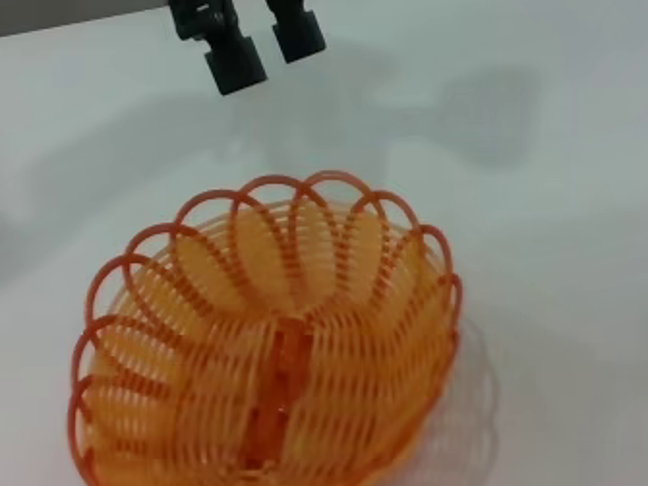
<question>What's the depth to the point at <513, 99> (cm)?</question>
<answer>65.5</answer>
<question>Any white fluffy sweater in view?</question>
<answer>no</answer>
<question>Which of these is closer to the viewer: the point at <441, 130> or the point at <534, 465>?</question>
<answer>point at <534, 465></answer>
